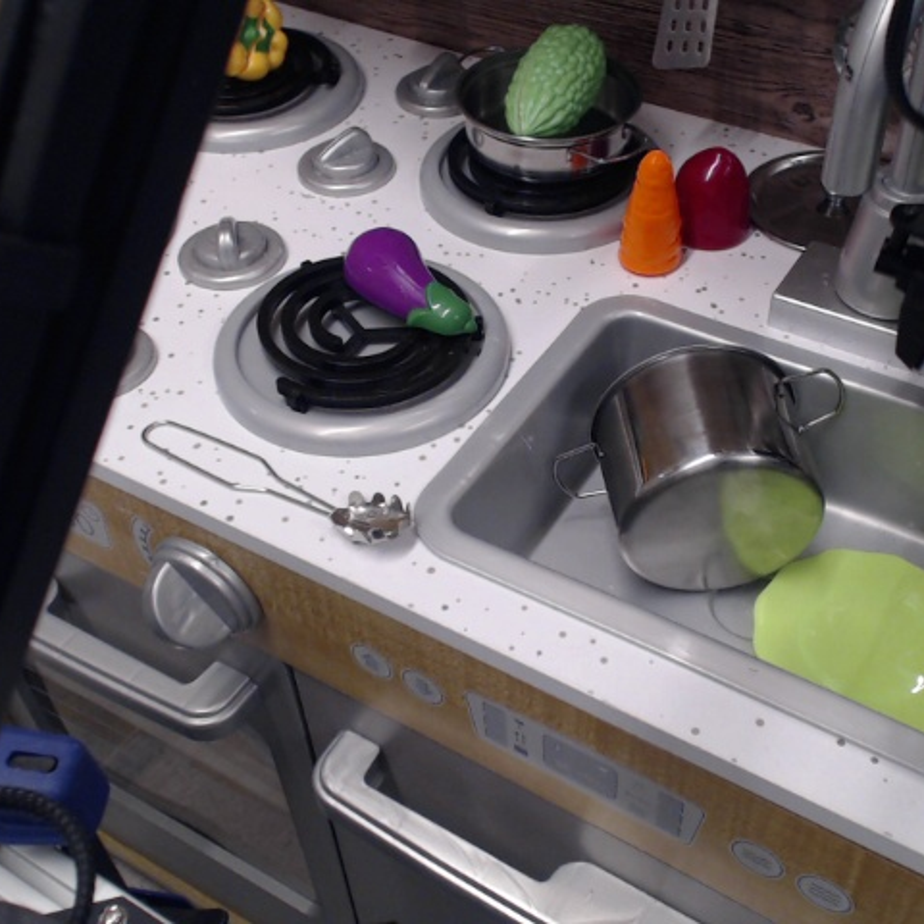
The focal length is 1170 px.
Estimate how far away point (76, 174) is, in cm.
13.7
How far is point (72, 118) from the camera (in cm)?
13.4
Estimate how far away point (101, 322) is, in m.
0.150
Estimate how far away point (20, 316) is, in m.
0.143
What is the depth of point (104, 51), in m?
0.132
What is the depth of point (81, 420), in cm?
15.6
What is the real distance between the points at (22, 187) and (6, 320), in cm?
1.7
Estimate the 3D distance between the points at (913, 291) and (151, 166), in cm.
35.2
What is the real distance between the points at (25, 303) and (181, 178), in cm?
2.4
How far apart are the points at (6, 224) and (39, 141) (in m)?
0.011
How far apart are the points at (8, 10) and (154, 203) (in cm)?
2.7
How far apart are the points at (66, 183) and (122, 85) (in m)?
0.013
